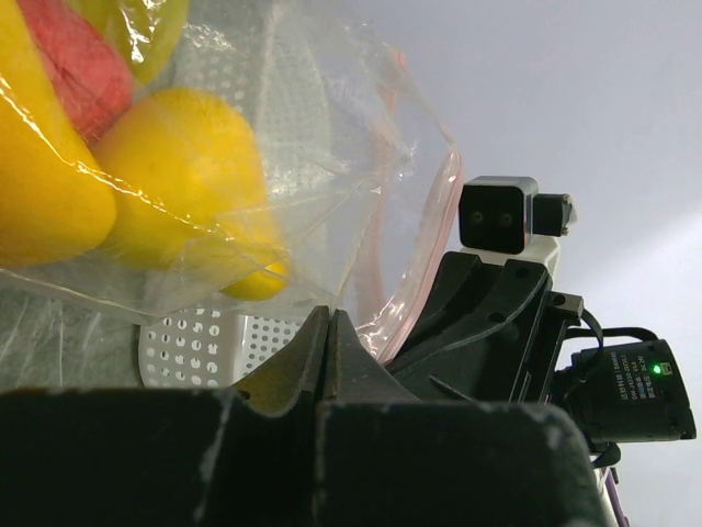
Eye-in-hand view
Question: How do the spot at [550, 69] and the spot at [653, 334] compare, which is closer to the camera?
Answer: the spot at [653, 334]

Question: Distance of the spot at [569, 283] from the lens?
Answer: approximately 73.8 cm

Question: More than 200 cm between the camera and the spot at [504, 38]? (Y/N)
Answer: N

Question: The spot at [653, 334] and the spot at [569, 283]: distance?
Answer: approximately 51.5 cm

